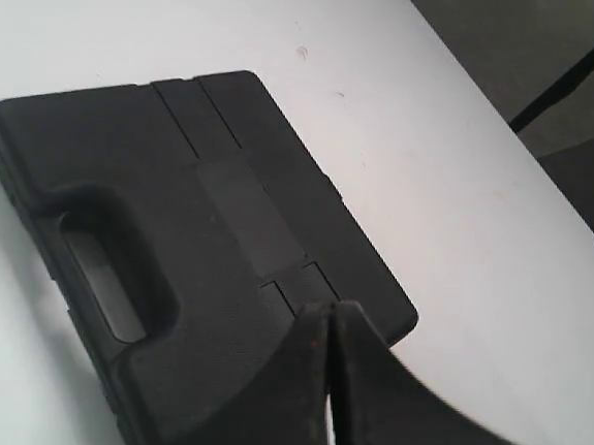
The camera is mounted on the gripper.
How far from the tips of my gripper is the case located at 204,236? 238 mm.
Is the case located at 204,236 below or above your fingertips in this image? Above.
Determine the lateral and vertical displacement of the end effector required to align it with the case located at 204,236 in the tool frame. Left 83 mm; down 55 mm.
